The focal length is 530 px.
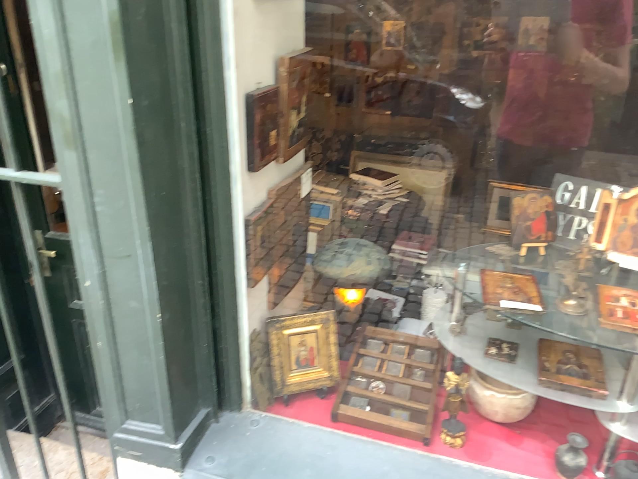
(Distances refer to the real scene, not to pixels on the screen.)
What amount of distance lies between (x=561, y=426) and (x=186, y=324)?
1000 millimetres

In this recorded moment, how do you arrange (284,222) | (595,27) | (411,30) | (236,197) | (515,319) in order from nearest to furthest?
1. (595,27)
2. (411,30)
3. (236,197)
4. (515,319)
5. (284,222)

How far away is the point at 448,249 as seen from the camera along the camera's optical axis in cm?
110

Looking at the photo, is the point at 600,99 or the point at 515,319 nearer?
the point at 600,99

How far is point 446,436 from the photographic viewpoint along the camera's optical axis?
1352mm

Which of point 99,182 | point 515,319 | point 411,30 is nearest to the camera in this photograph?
point 411,30

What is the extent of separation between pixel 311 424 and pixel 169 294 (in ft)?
1.76

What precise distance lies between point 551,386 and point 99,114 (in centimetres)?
115

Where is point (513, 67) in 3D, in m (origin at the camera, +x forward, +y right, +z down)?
(0.91, 0.34, -0.30)

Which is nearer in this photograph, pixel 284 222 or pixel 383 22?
pixel 383 22

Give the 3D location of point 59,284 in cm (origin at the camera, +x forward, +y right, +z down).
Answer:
(214, -102, 18)

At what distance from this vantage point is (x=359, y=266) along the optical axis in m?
1.45

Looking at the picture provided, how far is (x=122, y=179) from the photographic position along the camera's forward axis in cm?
102

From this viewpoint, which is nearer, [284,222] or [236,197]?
[236,197]

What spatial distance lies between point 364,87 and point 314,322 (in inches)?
29.0

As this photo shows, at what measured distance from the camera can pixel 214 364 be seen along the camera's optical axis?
1.35m

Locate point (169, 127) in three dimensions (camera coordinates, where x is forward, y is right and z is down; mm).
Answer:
(1053, -286, -223)

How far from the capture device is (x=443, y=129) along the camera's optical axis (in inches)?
39.2

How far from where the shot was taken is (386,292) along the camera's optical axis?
1177 millimetres

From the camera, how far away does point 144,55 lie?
0.94m

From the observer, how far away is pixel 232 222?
1203 mm

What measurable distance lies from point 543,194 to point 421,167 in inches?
9.1

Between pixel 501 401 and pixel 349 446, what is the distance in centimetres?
41
